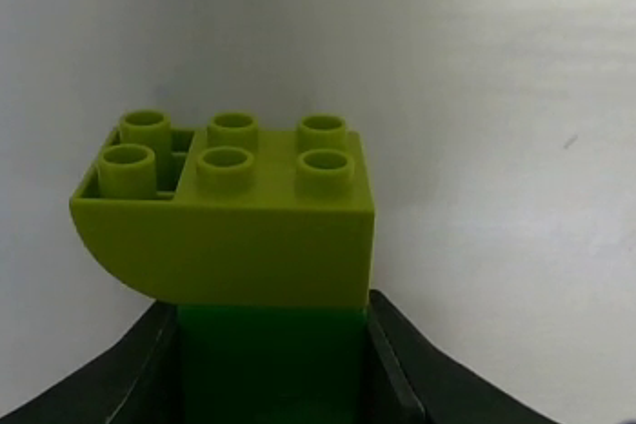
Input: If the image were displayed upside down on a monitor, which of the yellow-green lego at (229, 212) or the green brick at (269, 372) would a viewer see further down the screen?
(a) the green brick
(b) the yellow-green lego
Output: (b)
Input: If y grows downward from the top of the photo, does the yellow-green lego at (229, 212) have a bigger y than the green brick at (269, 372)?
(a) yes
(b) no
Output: (b)
